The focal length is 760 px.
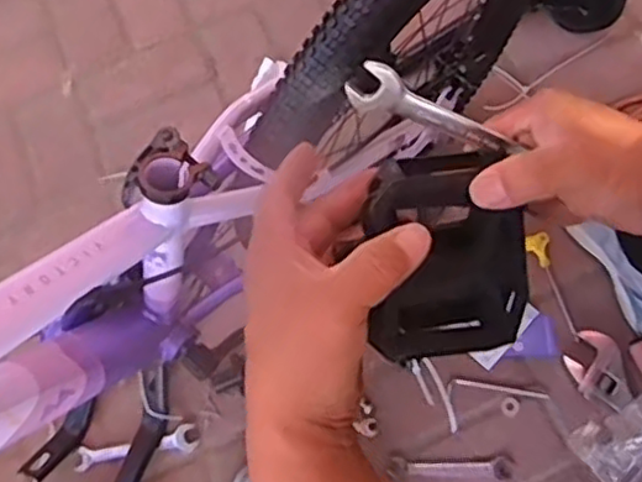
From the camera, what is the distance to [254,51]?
114.8cm

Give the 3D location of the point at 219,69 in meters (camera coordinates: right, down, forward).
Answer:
(-0.154, -0.259, 1.148)

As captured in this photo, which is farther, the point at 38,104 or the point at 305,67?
the point at 38,104

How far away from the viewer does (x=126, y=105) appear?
3.767 feet

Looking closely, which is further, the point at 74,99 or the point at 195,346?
the point at 74,99

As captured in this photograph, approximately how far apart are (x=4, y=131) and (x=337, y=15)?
0.73m

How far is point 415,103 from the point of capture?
17.24 inches

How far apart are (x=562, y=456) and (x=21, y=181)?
0.83m

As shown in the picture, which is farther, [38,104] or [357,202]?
[38,104]

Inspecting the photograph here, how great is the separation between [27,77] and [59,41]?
7.5cm

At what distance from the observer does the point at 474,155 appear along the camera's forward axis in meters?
0.45

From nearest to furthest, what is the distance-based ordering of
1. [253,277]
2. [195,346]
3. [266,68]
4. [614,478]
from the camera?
[253,277] < [195,346] < [614,478] < [266,68]

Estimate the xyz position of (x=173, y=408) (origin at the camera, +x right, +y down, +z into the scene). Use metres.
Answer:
(-0.182, 0.206, 0.971)

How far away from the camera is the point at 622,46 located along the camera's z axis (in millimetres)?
1075

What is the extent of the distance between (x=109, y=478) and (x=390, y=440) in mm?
348

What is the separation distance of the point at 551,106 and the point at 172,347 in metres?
0.45

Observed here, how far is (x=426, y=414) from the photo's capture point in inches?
37.02

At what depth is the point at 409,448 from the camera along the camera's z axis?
0.93 meters

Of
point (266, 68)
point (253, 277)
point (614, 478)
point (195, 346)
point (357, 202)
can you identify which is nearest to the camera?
point (253, 277)

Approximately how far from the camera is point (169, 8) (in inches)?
46.86

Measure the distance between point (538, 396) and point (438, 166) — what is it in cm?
56.8

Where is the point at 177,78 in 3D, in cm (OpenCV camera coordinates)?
(-21.7, -24.6, 115.4)

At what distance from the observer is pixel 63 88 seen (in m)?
1.18
